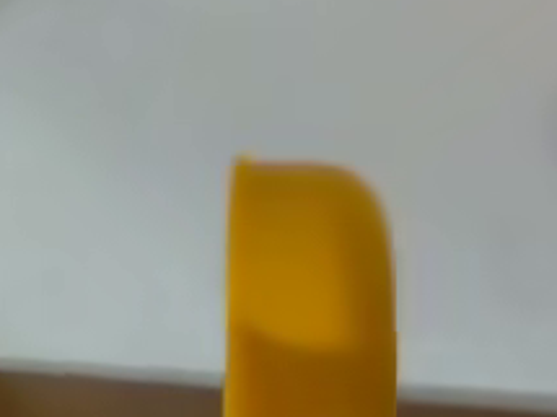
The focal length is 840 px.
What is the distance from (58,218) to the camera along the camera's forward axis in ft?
1.794

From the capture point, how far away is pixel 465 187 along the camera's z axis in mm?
346

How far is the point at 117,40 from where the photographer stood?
355 mm

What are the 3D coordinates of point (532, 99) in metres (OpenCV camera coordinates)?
(0.084, -0.036, 0.293)

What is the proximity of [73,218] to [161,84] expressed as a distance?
0.636ft

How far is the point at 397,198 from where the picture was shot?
37.1 centimetres

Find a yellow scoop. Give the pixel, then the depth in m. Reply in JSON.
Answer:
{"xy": [306, 327], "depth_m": 0.097}

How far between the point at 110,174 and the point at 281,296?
0.377 meters

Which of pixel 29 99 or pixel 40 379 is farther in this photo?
pixel 40 379

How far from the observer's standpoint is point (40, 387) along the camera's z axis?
90.8cm

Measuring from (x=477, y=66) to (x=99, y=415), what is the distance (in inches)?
23.75

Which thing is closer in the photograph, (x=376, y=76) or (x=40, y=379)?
(x=376, y=76)

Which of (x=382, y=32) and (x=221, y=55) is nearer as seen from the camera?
(x=382, y=32)

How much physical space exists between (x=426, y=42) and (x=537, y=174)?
7.1 cm

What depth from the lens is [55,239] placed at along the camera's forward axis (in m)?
0.581

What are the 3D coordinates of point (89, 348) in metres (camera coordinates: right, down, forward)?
(-0.179, 0.132, 0.775)

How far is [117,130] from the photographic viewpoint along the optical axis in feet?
1.377

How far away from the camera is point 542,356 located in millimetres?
433
